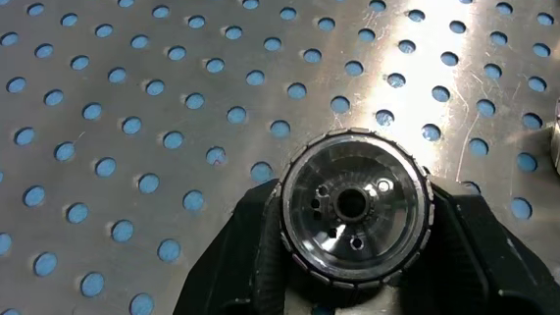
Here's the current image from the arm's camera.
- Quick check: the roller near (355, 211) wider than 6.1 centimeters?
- no
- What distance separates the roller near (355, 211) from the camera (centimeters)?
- The camera is separated from the roller near (355, 211) by 9.7 centimeters.
